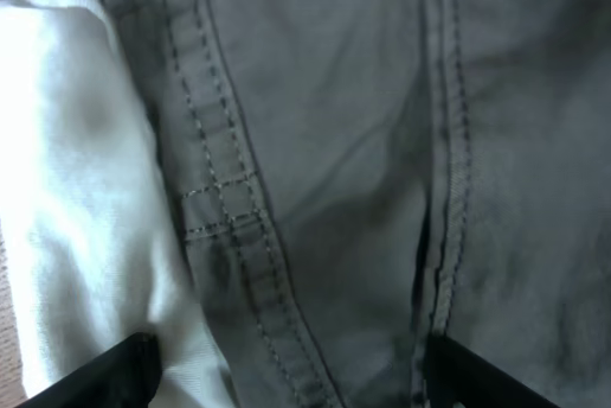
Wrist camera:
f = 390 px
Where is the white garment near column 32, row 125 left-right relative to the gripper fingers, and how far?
6.3 cm left
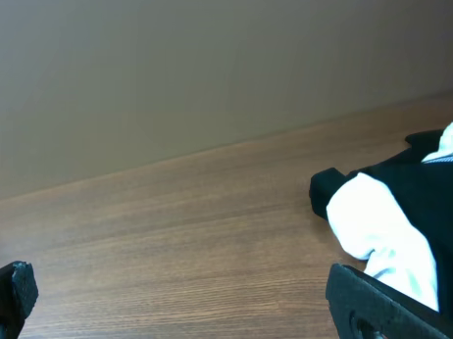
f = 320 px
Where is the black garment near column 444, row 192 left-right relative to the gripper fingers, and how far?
26.6 cm right
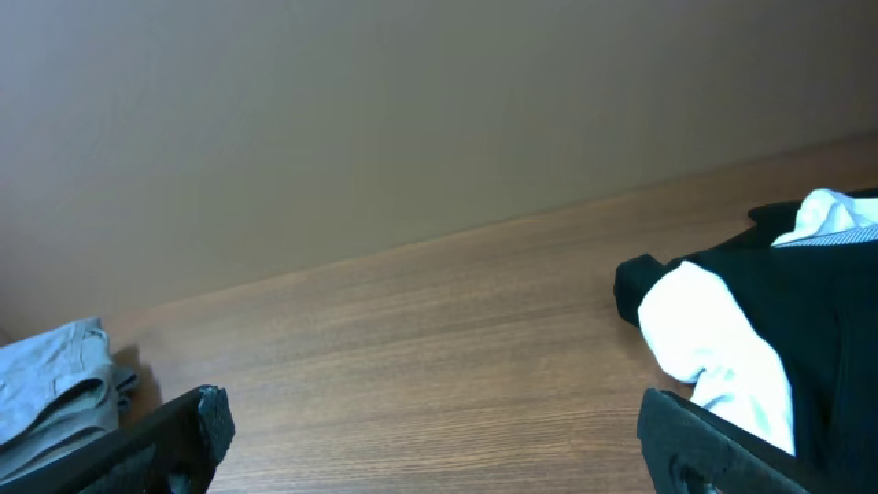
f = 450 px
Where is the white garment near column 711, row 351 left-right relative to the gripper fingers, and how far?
17.6 cm right
